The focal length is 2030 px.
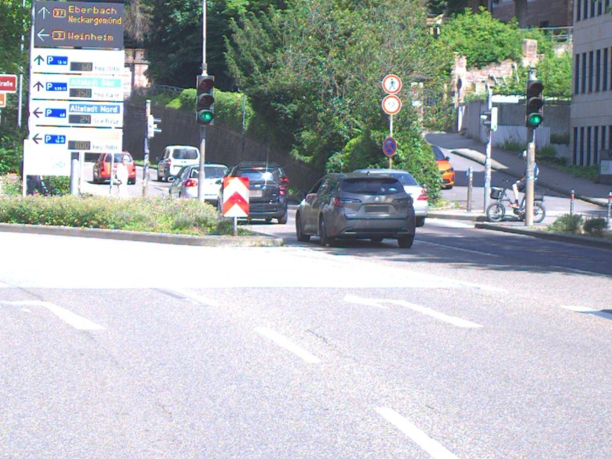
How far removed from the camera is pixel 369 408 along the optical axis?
40.8 feet

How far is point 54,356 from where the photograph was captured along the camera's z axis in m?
15.6

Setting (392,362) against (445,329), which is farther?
(445,329)

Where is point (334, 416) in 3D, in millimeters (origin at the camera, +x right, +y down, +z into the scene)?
(171, 1107, 12166)

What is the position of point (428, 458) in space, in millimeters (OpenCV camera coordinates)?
(629, 1167, 10471)

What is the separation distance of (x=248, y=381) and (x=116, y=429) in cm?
282

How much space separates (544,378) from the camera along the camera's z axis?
1442 cm

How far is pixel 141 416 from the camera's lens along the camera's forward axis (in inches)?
474

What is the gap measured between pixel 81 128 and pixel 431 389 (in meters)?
33.2

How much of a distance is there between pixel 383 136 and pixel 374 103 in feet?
25.7

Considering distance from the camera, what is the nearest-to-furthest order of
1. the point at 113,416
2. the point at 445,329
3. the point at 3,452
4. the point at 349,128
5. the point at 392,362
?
the point at 3,452, the point at 113,416, the point at 392,362, the point at 445,329, the point at 349,128

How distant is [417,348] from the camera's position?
54.2 feet

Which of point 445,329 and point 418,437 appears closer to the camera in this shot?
point 418,437

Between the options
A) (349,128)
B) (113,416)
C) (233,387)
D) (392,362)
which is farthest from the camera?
(349,128)

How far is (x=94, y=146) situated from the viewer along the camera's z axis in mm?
45857

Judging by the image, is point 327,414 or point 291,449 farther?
point 327,414

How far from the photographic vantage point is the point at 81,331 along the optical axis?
58.2 ft

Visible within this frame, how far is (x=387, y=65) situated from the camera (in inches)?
2488

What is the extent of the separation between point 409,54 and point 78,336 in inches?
2134

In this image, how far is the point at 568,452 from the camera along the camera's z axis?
35.1ft

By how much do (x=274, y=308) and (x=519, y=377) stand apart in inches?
256

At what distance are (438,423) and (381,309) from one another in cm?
892

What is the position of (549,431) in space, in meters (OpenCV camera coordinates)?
(1.36, 1.12, 11.48)
